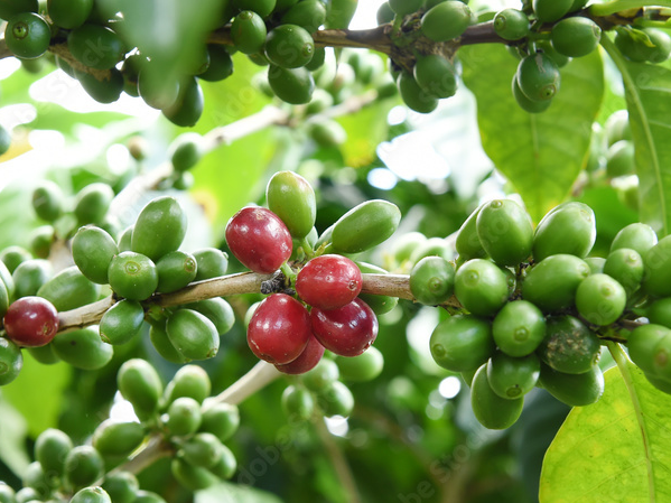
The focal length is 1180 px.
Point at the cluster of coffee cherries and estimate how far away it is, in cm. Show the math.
Location: (311, 279)
Endpoints: (300, 176), (311, 366)
Size in the image = sqrt((311 - 300)**2 + (366 - 176)**2) = 190 px
Physical size ~ 4.3 cm
Distance from the camera = focal length * physical size / size in the image = 1180 * 4.3 / 190 = 26.7 cm
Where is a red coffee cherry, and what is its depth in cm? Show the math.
Location: (279, 329)
Endpoints: (270, 363), (288, 295)
Size in the image = sqrt((288 - 270)**2 + (363 - 295)**2) = 70 px
Physical size ~ 1.6 cm
Distance from the camera = focal length * physical size / size in the image = 1180 * 1.6 / 70 = 27.0 cm
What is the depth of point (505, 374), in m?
0.25
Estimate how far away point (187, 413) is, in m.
0.35
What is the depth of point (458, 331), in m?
0.25
